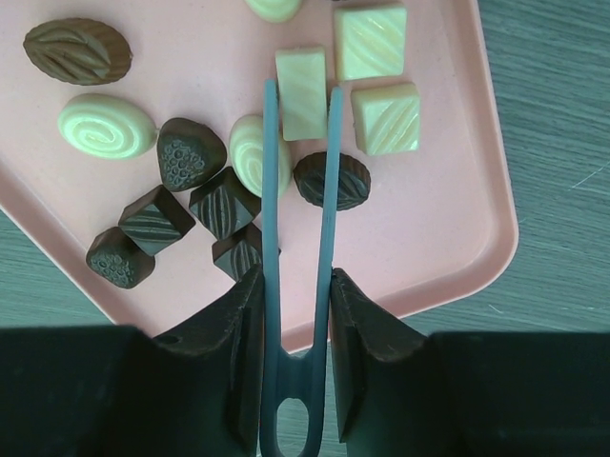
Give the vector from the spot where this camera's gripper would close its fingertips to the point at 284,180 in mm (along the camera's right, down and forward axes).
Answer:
(-7, -39, 19)

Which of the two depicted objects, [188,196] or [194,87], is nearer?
[194,87]

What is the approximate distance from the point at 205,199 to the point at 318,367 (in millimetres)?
88

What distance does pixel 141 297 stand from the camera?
0.708ft

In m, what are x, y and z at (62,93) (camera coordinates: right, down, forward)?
(-0.104, -0.057, 0.158)

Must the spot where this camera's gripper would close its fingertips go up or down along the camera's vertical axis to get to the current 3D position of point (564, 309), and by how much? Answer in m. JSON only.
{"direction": "down", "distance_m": 0.032}

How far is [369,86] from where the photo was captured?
15.5 centimetres

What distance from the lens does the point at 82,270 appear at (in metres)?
0.196

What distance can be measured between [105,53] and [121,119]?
0.025 m

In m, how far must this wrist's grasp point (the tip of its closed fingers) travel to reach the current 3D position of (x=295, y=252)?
0.052

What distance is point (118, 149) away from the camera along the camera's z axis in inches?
6.17

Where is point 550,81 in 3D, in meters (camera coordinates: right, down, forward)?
(0.105, -0.063, 0.159)

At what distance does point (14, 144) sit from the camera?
0.551 ft

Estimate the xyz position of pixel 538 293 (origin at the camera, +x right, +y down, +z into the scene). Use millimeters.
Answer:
(138, 39, 220)

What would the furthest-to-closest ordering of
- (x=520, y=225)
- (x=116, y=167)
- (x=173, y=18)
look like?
(x=520, y=225) → (x=116, y=167) → (x=173, y=18)

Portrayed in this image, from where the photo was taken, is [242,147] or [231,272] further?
[231,272]

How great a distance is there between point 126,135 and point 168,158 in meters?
0.020

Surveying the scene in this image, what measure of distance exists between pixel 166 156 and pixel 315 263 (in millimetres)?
94

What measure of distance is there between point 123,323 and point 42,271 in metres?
0.053

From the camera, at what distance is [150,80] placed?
0.155 metres

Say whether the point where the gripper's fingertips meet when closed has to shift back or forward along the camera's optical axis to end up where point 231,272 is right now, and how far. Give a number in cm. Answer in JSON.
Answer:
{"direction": "forward", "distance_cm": 3.9}

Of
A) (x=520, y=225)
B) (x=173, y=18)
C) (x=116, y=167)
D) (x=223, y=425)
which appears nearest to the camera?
(x=223, y=425)

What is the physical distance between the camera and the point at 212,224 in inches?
6.84

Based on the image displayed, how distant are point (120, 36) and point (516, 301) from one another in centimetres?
24.4

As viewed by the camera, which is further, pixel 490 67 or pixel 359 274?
pixel 359 274

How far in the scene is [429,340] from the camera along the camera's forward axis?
37 millimetres

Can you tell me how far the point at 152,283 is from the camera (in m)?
0.210
